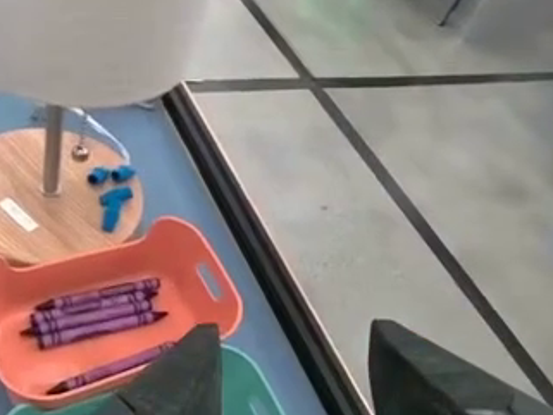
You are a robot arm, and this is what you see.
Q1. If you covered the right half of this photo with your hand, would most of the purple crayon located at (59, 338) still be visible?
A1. yes

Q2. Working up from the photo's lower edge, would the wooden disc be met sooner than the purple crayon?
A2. no

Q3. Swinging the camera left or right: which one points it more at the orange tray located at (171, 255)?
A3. left

